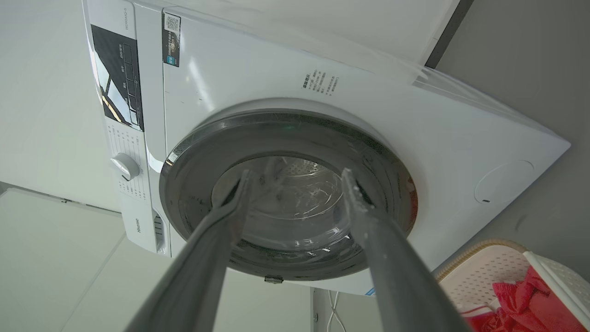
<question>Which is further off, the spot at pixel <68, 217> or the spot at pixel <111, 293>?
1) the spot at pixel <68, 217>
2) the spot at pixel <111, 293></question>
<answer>1</answer>
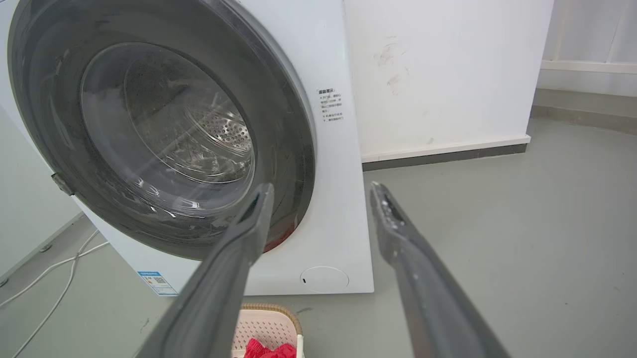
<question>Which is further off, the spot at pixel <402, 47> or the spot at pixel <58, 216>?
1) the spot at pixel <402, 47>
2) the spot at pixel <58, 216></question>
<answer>2</answer>
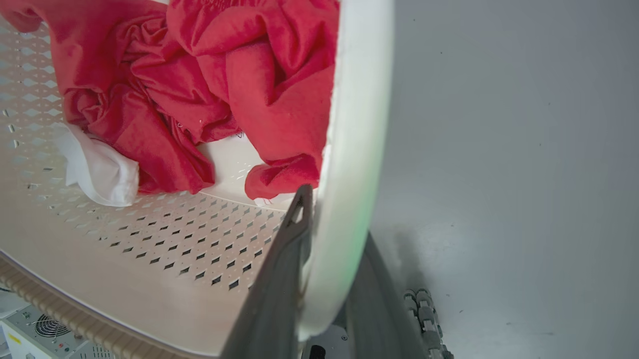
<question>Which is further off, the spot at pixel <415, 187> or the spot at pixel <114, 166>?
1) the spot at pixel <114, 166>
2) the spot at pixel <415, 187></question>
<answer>2</answer>
